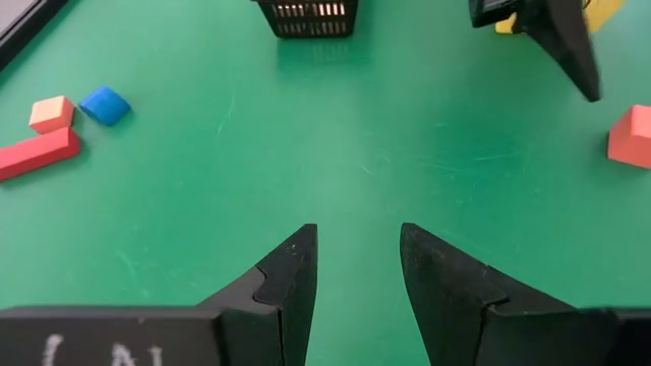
**How big a vertical shift, in the tool frame, aims the gripper at the cube at [53, 111] (millimeters)?**
16 mm up

**If I wanted my jaws lined up with the red bar at [53, 146], how far would I slide sideways (millimeters)?**
255 mm to the left

**Determine whether the blue block at [105, 106] is within 200 mm of the end-effector fingertips.**
nope

**Is the cube at [53, 111] on the gripper's right or left side?**
left

